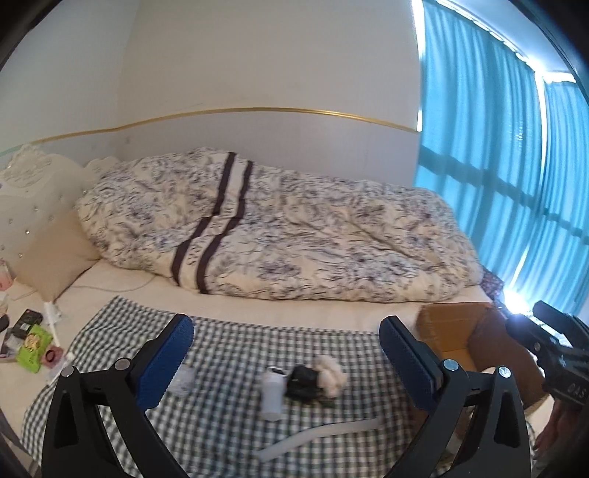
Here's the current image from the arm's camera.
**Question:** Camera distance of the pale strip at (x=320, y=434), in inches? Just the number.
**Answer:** 10.8

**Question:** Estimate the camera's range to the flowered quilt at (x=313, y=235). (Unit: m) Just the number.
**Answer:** 0.773

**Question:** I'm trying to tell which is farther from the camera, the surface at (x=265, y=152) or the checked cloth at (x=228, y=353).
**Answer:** surface at (x=265, y=152)

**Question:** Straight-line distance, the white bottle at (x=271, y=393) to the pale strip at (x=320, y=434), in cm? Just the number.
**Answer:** 10.9

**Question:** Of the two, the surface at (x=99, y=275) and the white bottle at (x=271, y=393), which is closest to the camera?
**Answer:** white bottle at (x=271, y=393)

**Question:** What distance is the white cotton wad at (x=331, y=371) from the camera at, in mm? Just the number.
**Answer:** 346

